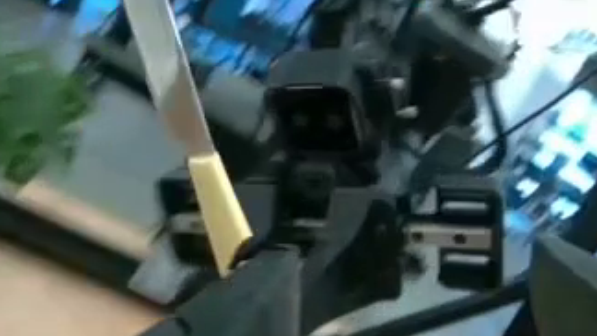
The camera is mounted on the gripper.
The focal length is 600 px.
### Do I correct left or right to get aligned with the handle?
left

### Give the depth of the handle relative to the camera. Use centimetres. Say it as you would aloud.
twenty centimetres

